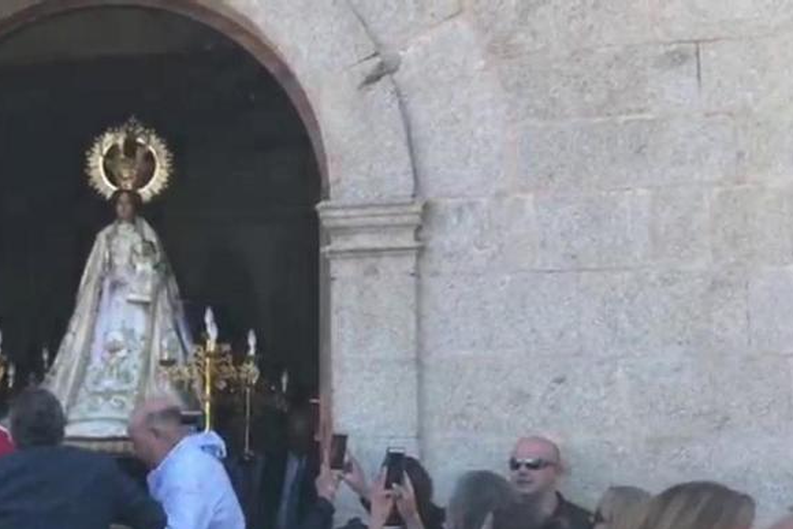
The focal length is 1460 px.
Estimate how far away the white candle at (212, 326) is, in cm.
683.2
